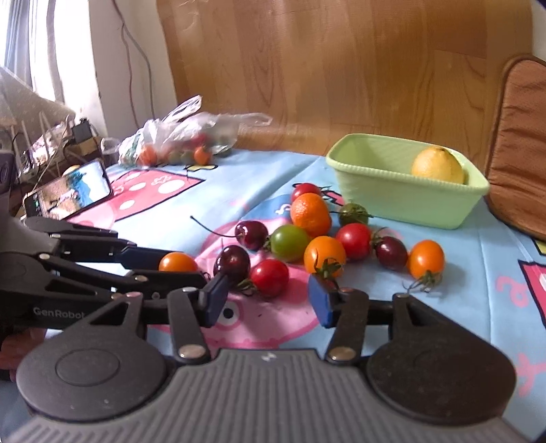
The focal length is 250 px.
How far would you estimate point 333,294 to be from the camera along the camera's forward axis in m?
0.093

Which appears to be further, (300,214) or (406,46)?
(406,46)

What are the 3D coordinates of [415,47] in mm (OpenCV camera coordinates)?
(219, -251, 262)

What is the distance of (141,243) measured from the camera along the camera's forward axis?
0.769 ft

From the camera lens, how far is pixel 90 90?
0.540 meters

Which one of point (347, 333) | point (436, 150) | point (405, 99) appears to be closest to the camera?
point (347, 333)

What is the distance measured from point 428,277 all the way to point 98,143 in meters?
0.755

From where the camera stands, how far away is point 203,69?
0.501m

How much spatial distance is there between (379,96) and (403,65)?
69 mm

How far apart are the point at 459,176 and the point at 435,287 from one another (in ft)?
0.483

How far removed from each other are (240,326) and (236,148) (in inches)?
15.74

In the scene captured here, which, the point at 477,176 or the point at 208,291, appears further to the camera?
the point at 477,176

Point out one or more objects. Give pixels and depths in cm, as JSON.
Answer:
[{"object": "red tomato", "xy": [269, 277], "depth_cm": 15.7}, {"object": "phone", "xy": [68, 194], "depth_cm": 31.0}, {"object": "lemon", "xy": [438, 164], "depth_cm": 22.4}, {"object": "mandarin", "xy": [310, 214], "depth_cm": 19.9}, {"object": "green basket", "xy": [403, 204], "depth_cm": 21.3}]

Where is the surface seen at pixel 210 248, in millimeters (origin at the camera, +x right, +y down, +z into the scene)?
(-50, 26, 220)

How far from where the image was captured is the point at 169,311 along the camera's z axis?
7.7 centimetres

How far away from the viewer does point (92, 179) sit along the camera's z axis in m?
0.337

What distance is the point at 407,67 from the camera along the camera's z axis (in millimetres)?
291

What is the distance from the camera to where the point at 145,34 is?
1.689 feet
